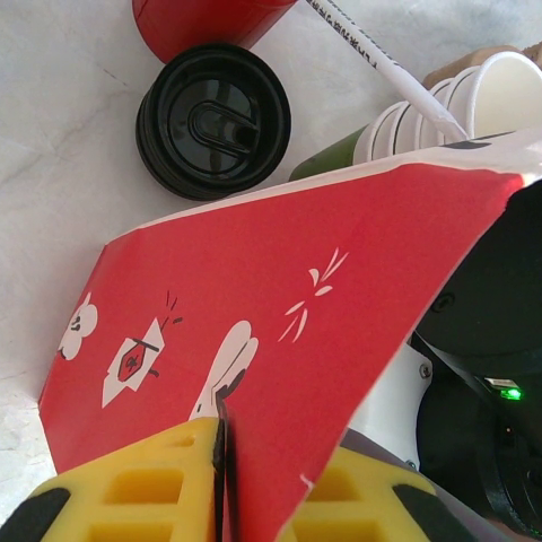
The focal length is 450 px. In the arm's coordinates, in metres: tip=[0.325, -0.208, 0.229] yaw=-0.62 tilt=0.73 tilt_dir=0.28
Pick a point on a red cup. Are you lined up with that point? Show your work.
Red cup: pixel (172, 25)
Spot straight below the gripper: (152, 403)
Gap right in the image ≈ 0.054 m
Gap up in the image ≈ 0.210 m
Image right, in the arm's axes = (cos(yaw), sin(yaw)) = (cos(-0.62), sin(-0.62)) = (0.814, -0.581)
Image up, in the arm's axes = (-sin(yaw), cos(yaw)) = (0.581, 0.814)
Move = gap right × image right + gap up × image up = 0.054 × (0.814, -0.581) + 0.210 × (0.581, 0.814) = (0.166, 0.140) m
Target = tip + move = (0.325, -0.208) + (0.166, 0.140) = (0.491, -0.068) m
Distance to move = √(0.166² + 0.140²) = 0.217 m
Lined up (within 0.02 m)? 0.217 ≥ 0.02, so no
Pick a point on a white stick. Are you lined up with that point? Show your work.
White stick: pixel (430, 106)
Spot straight below the gripper: (152, 403)
Gap right in the image ≈ 0.098 m
Gap up in the image ≈ 0.105 m
Image right, in the arm's axes = (cos(yaw), sin(yaw)) = (cos(-0.62), sin(-0.62)) = (0.814, -0.581)
Image up, in the arm's axes = (-sin(yaw), cos(yaw)) = (0.581, 0.814)
Move = gap right × image right + gap up × image up = 0.098 × (0.814, -0.581) + 0.105 × (0.581, 0.814) = (0.141, 0.029) m
Target = tip + move = (0.325, -0.208) + (0.141, 0.029) = (0.466, -0.179) m
Distance to move = √(0.141² + 0.029²) = 0.144 m
Lined up (within 0.02 m)? 0.144 ≥ 0.02, so no
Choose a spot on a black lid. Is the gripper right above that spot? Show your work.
Black lid: pixel (212, 121)
Spot straight below the gripper: (152, 403)
Gap right in the image ≈ 0.080 m
Gap up in the image ≈ 0.151 m
Image right, in the arm's axes = (cos(yaw), sin(yaw)) = (cos(-0.62), sin(-0.62)) = (0.814, -0.581)
Image up, in the arm's axes = (-sin(yaw), cos(yaw)) = (0.581, 0.814)
Move = gap right × image right + gap up × image up = 0.080 × (0.814, -0.581) + 0.151 × (0.581, 0.814) = (0.153, 0.076) m
Target = tip + move = (0.325, -0.208) + (0.153, 0.076) = (0.478, -0.132) m
Distance to move = √(0.153² + 0.076²) = 0.171 m
Lined up (within 0.02 m)? 0.171 ≥ 0.02, so no
